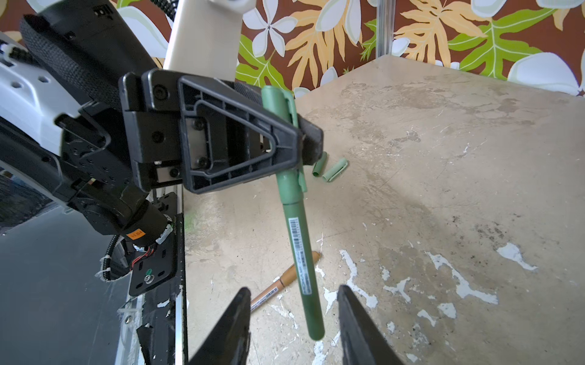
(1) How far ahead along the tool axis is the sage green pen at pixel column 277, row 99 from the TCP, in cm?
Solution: 4.9
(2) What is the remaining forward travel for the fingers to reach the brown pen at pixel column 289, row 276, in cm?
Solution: 12.4
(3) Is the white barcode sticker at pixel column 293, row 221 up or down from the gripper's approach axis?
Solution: up
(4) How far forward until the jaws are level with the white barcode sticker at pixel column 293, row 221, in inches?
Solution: 1.0
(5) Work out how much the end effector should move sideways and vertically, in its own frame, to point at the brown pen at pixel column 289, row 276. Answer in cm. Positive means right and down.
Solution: (-0.1, 13.5)
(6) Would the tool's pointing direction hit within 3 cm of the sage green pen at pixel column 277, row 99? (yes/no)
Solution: No
